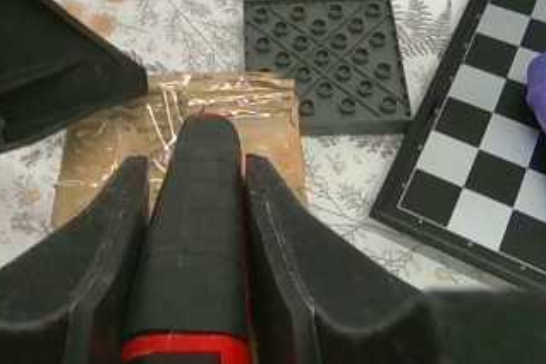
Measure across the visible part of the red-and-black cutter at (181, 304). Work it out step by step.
Physical size ≈ 1.7 cm
Endpoints: (129, 308), (245, 301)
Size in the image = √((245 − 129)² + (308 − 301)²) = 116 px
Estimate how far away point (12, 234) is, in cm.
51.3
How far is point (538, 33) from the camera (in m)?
0.555
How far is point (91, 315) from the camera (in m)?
0.071
